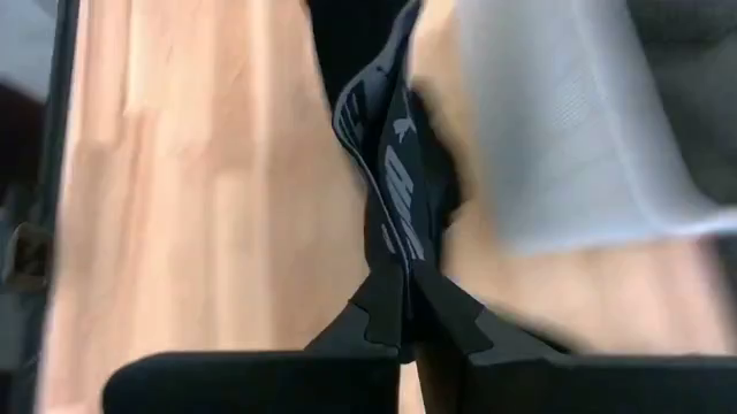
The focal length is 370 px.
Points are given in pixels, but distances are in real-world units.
[request] distance from the spot at pixel (270, 130) to the spot at pixel (151, 183)?
[reply] 5.2 inches
[request] Camera-to-spot at pixel (270, 130) range?
[reply] 16.4 inches
[request] How far from the camera would you say the spot at pixel (151, 183) is?
[reply] 14.9 inches
